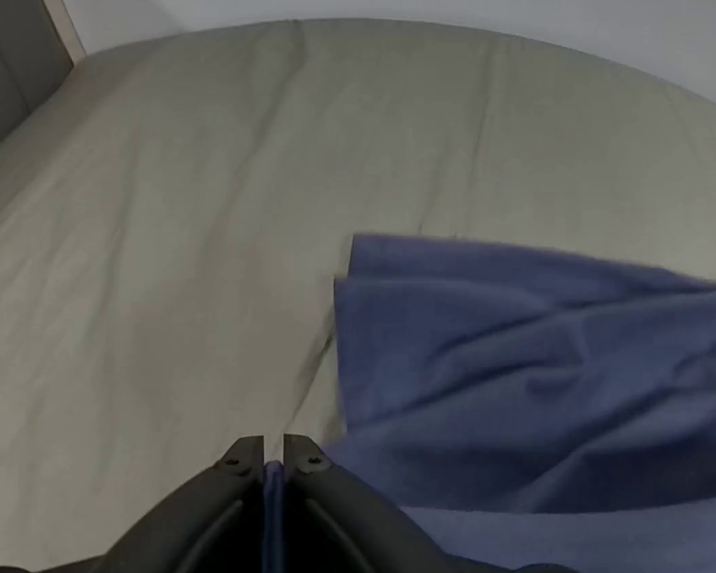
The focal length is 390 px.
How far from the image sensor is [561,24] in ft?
1.513

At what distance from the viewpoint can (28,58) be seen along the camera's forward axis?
396 millimetres

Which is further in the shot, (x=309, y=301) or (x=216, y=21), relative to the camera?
(x=216, y=21)

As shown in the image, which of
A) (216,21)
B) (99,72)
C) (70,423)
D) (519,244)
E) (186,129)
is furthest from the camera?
(216,21)

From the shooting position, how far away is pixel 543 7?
44.4 cm

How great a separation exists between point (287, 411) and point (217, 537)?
0.399ft

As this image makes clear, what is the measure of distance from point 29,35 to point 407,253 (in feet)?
2.267

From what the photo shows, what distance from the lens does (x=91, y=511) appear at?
0.473 ft

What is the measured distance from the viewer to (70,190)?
0.927ft

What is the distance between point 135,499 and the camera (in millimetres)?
152

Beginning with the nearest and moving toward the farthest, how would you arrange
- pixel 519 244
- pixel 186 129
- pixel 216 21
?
pixel 519 244, pixel 186 129, pixel 216 21

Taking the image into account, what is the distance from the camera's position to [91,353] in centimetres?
19.5

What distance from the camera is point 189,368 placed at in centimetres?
19.4

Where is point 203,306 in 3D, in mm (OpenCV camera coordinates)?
(-90, 12, 216)

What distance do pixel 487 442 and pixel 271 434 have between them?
102mm

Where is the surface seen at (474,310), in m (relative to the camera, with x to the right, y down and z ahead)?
(0.062, 0.012, 0.201)

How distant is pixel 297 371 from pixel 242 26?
551 millimetres

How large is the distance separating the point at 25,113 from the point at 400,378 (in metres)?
0.666

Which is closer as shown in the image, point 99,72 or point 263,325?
point 263,325

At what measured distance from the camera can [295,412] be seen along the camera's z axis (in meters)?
0.184

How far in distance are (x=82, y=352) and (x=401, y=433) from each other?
0.192 m

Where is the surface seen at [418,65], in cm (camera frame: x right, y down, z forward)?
(7.7, -24.2, 39.0)

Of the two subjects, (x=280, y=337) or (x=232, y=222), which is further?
(x=232, y=222)
